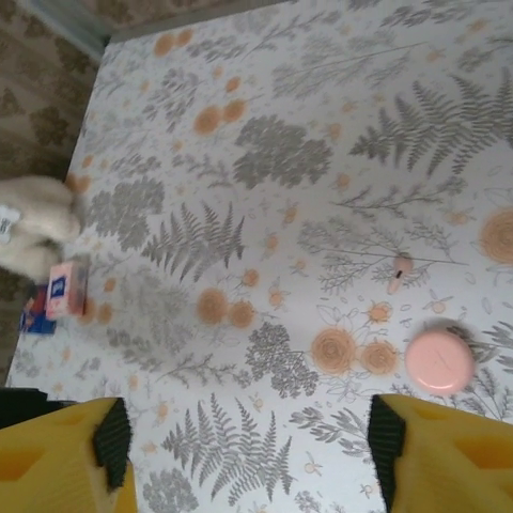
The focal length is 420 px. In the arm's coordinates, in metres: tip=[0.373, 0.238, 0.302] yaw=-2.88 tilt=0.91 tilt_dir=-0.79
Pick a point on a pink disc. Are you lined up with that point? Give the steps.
Pink disc: pixel (439, 362)
Where the gripper would land, going straight down: (443, 395)
Error right in the picture ≈ 0.004 m
Error up in the picture ≈ 0.024 m
Picture right, in the arm's axes = (cos(yaw), sin(yaw)) = (cos(-2.88), sin(-2.88)) = (-0.966, -0.259)
Picture up, in the arm's axes = (-sin(yaw), cos(yaw)) = (0.259, -0.966)
Move = error right · picture right + error up · picture up = 0.004 · (-0.966, -0.259) + 0.024 · (0.259, -0.966) = (0.002, -0.024) m
New position = tip + move = (0.373, 0.238) + (0.002, -0.024) = (0.375, 0.214) m
Distance to move = √(0.002² + (-0.024)²) = 0.024 m
Lined up (within 0.02 m)? 0.024 ≥ 0.02, so no
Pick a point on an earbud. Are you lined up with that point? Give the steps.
Earbud: pixel (402, 262)
Where the gripper would land, going straight down: (443, 395)
Error right in the picture ≈ -0.014 m
Error up in the picture ≈ 0.108 m
Picture right, in the arm's axes = (cos(yaw), sin(yaw)) = (cos(-2.88), sin(-2.88)) = (-0.966, -0.259)
Picture up, in the arm's axes = (-sin(yaw), cos(yaw)) = (0.259, -0.966)
Move = error right · picture right + error up · picture up = -0.014 · (-0.966, -0.259) + 0.108 · (0.259, -0.966) = (0.041, -0.101) m
New position = tip + move = (0.373, 0.238) + (0.041, -0.101) = (0.414, 0.137) m
Distance to move = √(0.041² + (-0.101)²) = 0.109 m
Lined up (within 0.02 m)? 0.109 ≥ 0.02, so no
